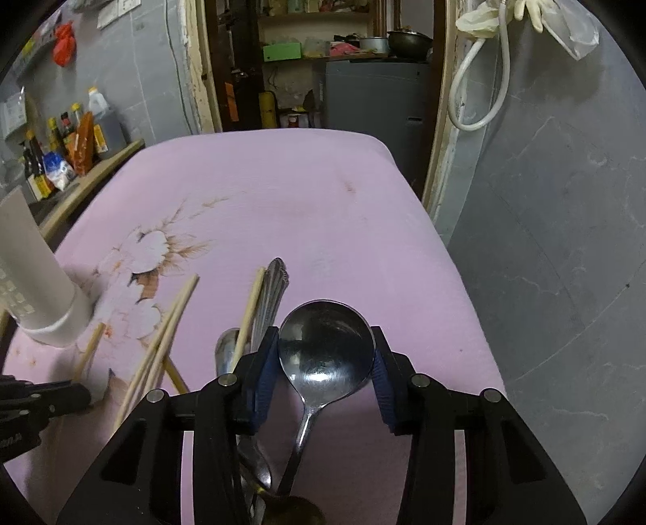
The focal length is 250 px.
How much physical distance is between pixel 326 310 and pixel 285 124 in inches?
69.69

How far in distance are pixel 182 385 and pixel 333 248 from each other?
0.135 m

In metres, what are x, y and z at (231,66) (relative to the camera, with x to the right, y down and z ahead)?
(-0.477, -1.041, 0.941)

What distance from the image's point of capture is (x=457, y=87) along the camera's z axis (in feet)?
1.316

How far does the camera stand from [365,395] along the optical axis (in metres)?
0.107

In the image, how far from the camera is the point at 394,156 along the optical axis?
1.059 m

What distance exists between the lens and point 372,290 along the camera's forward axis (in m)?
0.149

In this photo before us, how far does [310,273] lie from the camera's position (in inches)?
6.38

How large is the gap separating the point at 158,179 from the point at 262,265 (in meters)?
0.247

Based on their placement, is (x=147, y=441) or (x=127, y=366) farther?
(x=127, y=366)

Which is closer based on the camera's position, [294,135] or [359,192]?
[359,192]

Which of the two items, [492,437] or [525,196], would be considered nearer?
[492,437]

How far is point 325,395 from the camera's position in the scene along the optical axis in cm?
9.9

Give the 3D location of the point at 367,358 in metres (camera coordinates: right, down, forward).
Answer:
(0.019, 0.041, 0.100)

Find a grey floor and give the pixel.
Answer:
(545, 242)

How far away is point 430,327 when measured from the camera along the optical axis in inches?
5.07

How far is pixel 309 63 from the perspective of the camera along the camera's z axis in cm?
138.3

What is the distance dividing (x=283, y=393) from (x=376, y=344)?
51 millimetres

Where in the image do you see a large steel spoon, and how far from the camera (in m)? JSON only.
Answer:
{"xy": [325, 363], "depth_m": 0.100}
